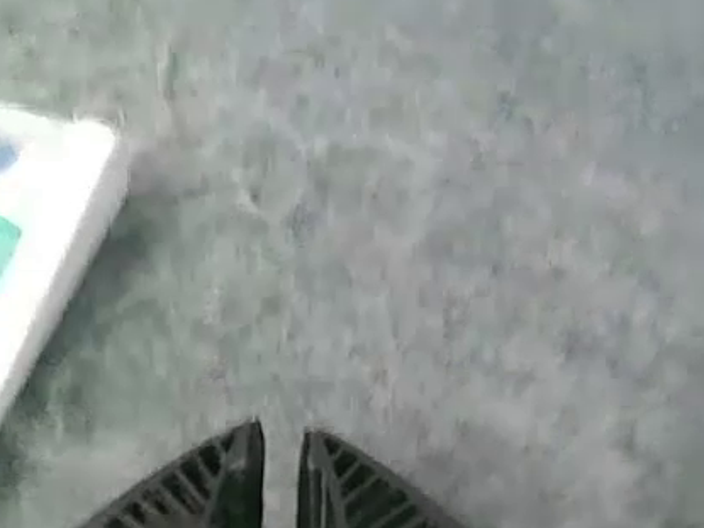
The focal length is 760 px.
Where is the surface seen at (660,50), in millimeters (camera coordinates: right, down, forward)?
(95, -66, 244)

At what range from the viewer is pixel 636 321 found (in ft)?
0.64

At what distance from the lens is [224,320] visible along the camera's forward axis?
19.4 cm

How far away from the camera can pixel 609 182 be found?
0.715 ft

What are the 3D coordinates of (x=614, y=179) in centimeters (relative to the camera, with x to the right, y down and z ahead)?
(7.3, -2.4, 21.9)

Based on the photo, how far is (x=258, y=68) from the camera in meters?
0.24

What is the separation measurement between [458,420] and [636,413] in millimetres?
42

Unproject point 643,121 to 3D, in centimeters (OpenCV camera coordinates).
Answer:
(8.5, -4.1, 22.9)

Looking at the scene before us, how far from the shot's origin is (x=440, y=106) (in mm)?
230

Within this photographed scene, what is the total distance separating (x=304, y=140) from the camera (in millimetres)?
223

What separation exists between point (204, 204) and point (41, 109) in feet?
0.20

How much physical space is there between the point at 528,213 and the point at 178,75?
0.11 meters

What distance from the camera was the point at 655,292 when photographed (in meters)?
0.20

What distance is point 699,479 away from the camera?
0.18m

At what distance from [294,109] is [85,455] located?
114mm

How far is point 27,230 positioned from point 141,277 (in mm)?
36

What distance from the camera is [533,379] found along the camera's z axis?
18.8cm
